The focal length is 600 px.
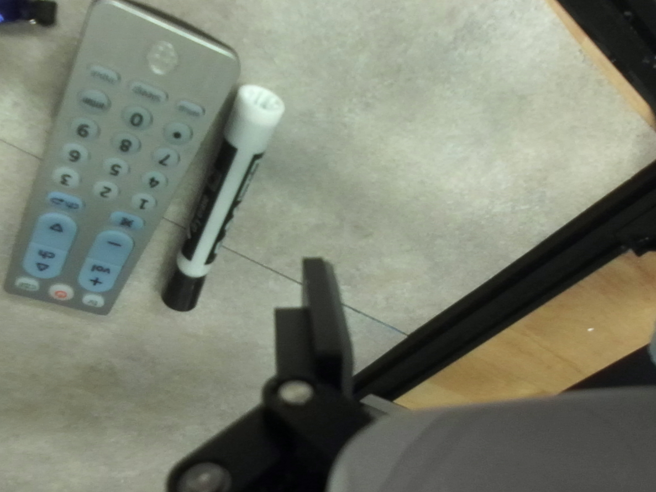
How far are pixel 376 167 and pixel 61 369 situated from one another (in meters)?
0.217

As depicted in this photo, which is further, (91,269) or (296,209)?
(296,209)

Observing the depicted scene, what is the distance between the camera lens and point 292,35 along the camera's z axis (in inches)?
8.51

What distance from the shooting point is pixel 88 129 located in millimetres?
200

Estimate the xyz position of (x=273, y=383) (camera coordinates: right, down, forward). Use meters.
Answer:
(-0.010, 0.025, 0.108)

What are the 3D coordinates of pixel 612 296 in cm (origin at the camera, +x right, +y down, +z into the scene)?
(16.4, 3.0, 35.8)

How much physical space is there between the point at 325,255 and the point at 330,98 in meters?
0.087

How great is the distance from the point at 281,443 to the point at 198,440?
339mm

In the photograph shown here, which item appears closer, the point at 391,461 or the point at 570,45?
the point at 391,461

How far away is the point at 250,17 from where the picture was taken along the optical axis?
0.687 ft

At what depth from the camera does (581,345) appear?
38.7cm

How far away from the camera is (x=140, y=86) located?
190 mm

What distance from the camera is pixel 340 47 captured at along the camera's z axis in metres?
0.222

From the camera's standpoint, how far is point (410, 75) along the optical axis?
0.235m

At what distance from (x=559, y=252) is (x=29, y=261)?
0.814 ft

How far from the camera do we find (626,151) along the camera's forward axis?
10.98 inches

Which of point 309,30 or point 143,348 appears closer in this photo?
point 309,30

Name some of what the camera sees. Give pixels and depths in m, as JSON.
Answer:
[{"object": "capped marker", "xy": [220, 197], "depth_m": 0.242}, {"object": "grey remote", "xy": [126, 154], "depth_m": 0.209}]
